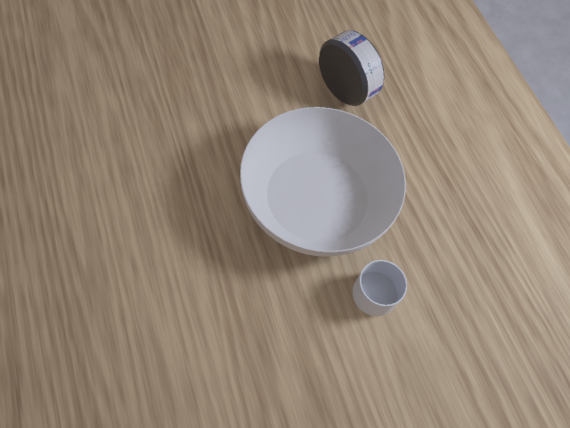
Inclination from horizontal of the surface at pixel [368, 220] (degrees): 33
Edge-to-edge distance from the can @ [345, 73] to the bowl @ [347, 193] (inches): 1.5
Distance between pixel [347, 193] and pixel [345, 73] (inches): 5.6
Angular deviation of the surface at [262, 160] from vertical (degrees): 47
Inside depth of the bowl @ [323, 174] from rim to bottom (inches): 1.8
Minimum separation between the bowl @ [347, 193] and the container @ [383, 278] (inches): 0.6
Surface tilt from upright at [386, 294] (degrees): 90
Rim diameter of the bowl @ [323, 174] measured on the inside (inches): 6.8
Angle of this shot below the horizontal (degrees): 63
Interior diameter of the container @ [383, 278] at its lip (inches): 1.8
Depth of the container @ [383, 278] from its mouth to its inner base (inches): 1.3
